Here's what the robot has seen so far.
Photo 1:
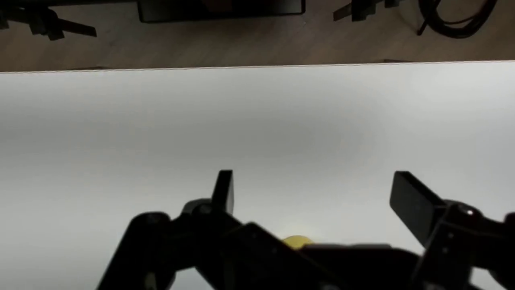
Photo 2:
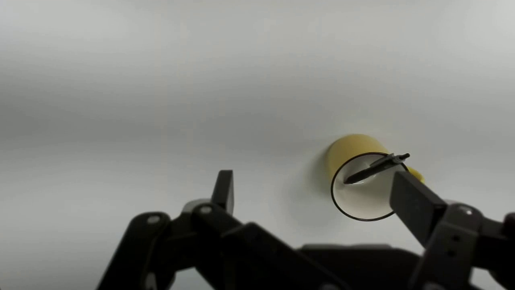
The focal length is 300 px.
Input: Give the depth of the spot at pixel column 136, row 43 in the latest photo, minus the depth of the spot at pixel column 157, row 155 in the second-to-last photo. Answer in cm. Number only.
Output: -9.7
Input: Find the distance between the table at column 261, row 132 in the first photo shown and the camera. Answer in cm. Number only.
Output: 49.3
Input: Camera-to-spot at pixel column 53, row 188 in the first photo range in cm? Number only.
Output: 50.1
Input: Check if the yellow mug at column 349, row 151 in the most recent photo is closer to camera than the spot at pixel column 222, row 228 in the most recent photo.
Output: No.
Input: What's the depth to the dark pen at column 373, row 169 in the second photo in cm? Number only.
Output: 37.2
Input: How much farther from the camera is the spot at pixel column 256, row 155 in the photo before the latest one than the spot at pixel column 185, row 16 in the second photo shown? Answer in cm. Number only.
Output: 12.4
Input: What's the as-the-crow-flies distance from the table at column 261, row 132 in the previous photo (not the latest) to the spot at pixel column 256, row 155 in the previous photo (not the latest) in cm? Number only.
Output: 4.0
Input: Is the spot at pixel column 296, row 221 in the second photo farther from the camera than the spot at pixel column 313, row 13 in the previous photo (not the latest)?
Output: No.
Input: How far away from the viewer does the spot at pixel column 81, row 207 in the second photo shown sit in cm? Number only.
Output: 51.1
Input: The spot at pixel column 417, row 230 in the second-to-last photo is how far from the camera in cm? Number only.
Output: 13.5
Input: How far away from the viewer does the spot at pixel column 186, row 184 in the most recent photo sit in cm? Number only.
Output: 47.9
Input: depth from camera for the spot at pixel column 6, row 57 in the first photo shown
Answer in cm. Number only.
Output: 127.0
